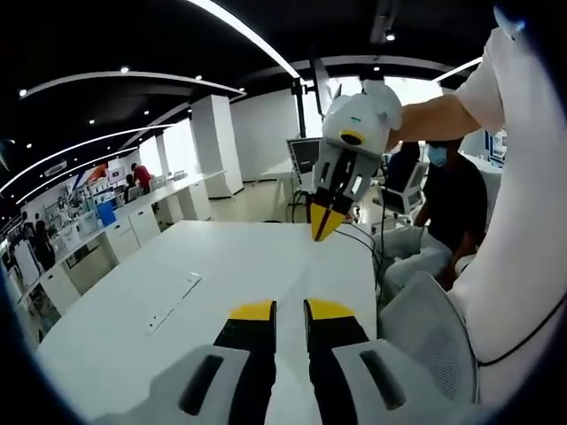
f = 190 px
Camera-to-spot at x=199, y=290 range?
approximately 536 millimetres
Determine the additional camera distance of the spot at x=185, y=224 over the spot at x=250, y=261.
approximately 438 millimetres
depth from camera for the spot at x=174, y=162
approximately 4873 millimetres
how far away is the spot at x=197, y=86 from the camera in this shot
approximately 2990 millimetres
